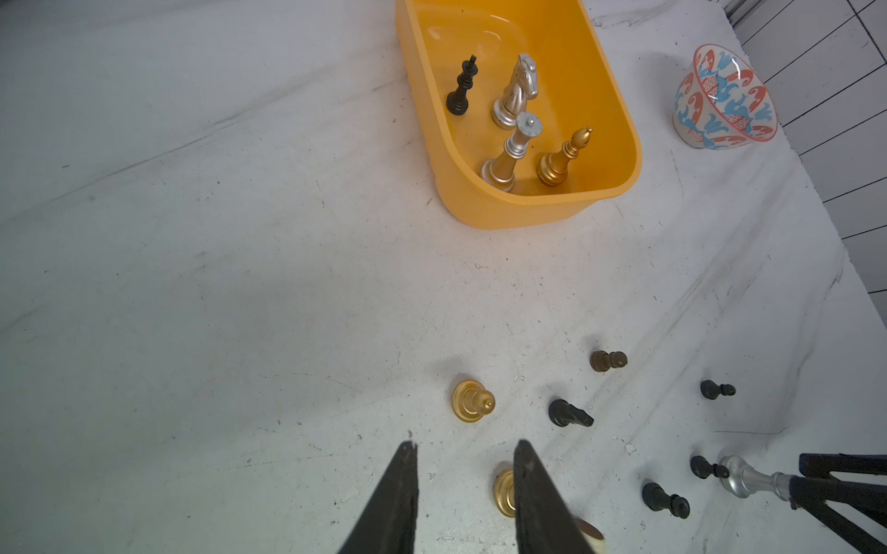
**Question:** Along the horizontal axis, is the end effector left of the silver knight?
**Answer:** yes

**Question:** Where the boxed gold bishop @ x=560, y=160 currently is, that's where the silver knight @ x=515, y=90 should go; what's the move in the camera's left/right, up/down and forward/back directions? Give it in cm. Positive means left and up and forward.
**Answer:** -3.9, -5.4, 0.4

**Question:** how far and which way, in camera directions (left/right, up/down, forward/back), is the boxed gold bishop @ x=560, y=160 from the black king @ x=460, y=87? Give it in cm. Positive means left and up and forward.
**Answer:** -8.5, -5.2, 1.3

